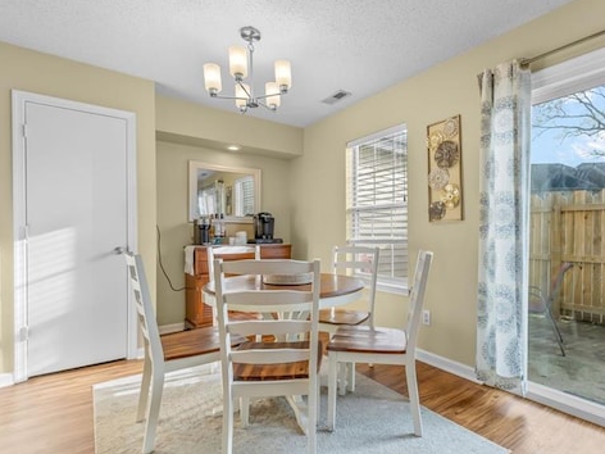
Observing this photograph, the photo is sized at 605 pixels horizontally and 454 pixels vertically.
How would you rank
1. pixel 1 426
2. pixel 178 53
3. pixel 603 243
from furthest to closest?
1. pixel 178 53
2. pixel 1 426
3. pixel 603 243

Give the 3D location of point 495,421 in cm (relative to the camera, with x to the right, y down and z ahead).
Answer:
(116, 116, 190)

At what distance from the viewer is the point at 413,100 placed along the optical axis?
3.05 metres

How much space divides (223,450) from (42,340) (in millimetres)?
2205

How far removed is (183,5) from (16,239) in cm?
213

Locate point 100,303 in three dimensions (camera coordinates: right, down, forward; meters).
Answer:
(-1.68, 0.65, 3.15)

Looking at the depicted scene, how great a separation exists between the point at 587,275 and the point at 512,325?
0.57 metres

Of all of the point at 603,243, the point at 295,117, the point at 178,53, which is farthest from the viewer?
the point at 295,117

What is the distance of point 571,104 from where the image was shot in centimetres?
206

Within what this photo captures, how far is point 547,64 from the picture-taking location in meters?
2.07

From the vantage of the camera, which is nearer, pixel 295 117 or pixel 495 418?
pixel 495 418

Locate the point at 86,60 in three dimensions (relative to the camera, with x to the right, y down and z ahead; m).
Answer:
(-1.74, -1.36, 3.10)

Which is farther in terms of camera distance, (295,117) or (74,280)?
(295,117)

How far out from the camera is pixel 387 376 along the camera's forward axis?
2.59 m

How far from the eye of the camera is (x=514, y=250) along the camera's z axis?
210 cm

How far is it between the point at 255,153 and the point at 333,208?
1325 millimetres

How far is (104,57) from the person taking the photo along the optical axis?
3.01 metres

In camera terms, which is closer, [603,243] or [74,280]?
[603,243]

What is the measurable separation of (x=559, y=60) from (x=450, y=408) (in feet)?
7.65

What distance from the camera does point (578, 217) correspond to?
6.62 feet

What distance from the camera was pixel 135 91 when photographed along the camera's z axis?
3.32m

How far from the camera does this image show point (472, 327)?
249 cm

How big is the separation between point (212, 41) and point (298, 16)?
727mm
